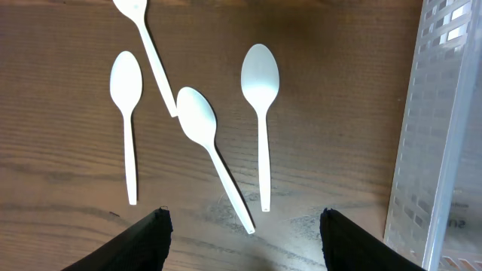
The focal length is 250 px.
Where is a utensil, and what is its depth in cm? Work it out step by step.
Position in the image: (260, 74)
Edges: (260, 44), (260, 193)
Apparent size = 193 - 44 = 149 px
Physical size ≈ 15.1 cm
Depth = focal length * physical size / apparent size = 250 * 15.1 / 149 = 25.3 cm
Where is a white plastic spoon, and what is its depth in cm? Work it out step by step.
Position in the image: (126, 75)
Edges: (126, 51), (126, 181)
Apparent size = 181 - 51 = 130 px
Physical size ≈ 14.3 cm
Depth = focal length * physical size / apparent size = 250 * 14.3 / 130 = 27.5 cm
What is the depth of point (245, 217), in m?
0.261
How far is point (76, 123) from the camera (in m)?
0.278
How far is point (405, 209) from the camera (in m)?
0.200
